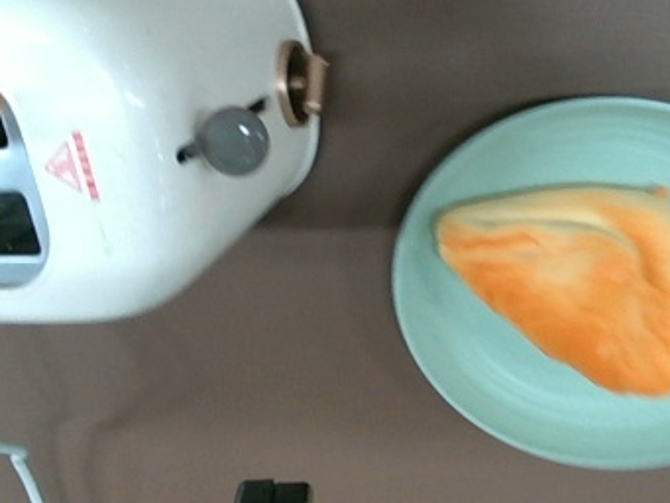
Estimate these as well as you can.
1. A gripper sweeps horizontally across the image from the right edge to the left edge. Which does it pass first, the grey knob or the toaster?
the grey knob
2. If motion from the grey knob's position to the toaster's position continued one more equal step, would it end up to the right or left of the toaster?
left
